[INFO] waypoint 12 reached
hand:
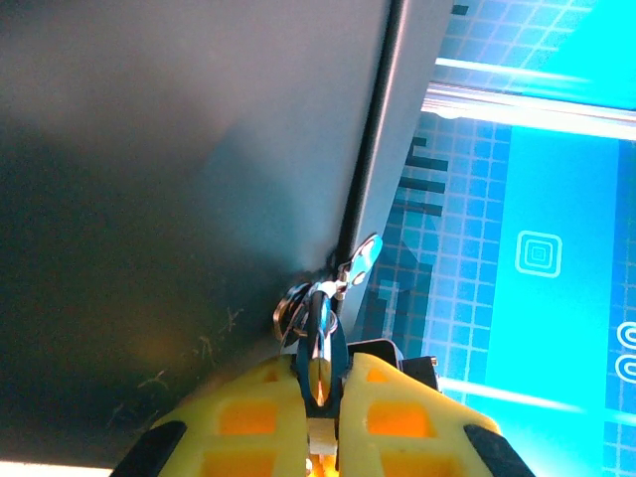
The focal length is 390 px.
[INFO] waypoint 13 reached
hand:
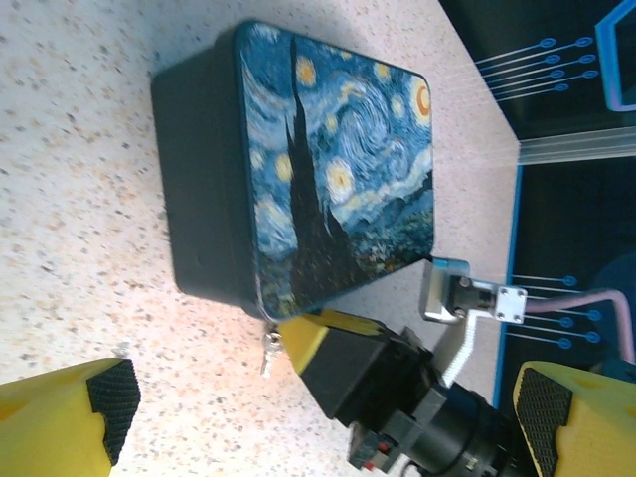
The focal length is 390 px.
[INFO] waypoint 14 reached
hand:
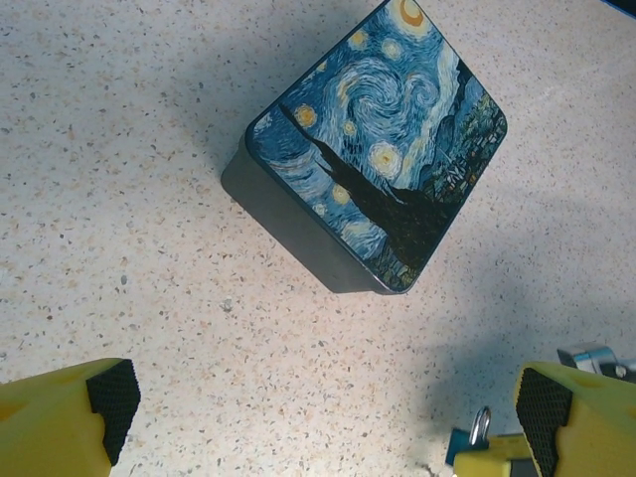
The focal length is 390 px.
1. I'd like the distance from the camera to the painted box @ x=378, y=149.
231 mm
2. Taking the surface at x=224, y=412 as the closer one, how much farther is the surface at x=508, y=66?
182 mm
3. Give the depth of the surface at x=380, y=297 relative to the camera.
303 mm
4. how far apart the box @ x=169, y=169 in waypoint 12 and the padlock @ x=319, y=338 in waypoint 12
46 mm
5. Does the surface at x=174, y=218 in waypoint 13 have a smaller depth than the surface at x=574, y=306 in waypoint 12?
yes
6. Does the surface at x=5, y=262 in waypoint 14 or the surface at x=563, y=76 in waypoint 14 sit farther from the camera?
the surface at x=563, y=76 in waypoint 14
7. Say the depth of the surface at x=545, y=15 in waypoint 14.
472 mm
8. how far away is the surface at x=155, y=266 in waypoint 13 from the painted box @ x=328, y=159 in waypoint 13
107 mm
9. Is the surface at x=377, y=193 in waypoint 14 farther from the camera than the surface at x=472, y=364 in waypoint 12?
no
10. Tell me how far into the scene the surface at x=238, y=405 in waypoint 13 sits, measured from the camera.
249 mm
